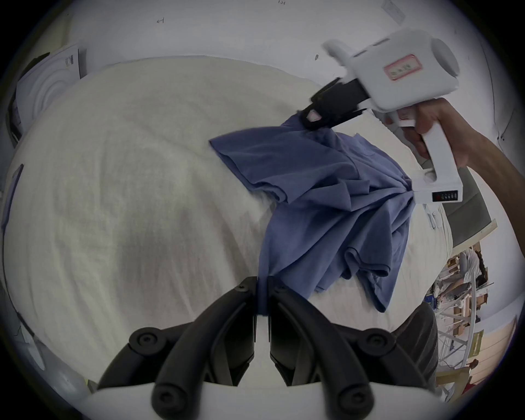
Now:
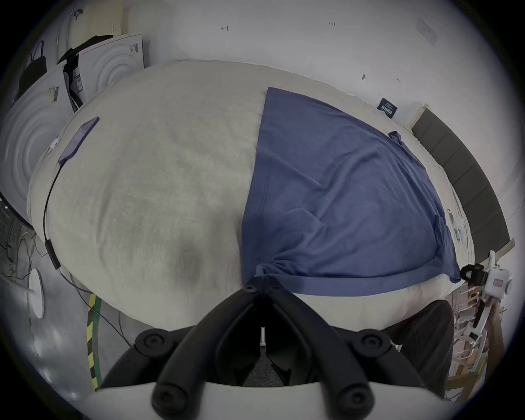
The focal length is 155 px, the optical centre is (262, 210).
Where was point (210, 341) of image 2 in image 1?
on the gripper
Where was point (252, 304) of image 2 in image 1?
on the gripper
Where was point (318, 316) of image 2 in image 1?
on the gripper
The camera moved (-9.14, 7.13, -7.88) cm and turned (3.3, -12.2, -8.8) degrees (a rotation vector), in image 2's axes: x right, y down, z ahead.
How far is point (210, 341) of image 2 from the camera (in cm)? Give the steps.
Same point in image 1: it moves with the camera, so can't triangulate
Estimated depth ≈ 4.3 cm
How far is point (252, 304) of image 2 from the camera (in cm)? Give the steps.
Same point in image 1: it moves with the camera, so can't triangulate
Estimated depth ≈ 7.6 cm
